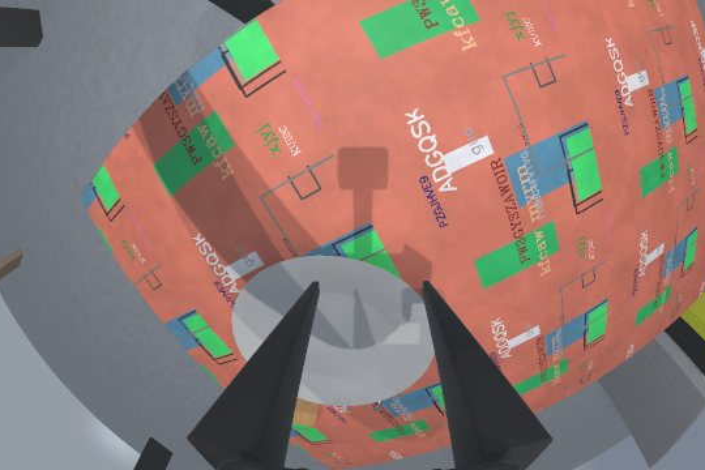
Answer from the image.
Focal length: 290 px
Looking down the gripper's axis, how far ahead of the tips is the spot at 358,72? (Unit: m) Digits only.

0.125

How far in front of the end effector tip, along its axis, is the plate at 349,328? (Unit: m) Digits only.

0.122

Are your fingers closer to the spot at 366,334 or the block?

spot at 366,334

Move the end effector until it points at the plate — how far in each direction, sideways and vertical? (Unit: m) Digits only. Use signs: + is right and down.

(-0.025, 0.141)

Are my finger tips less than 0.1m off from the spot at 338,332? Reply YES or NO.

NO

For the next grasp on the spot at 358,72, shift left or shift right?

left

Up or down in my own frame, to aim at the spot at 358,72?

up

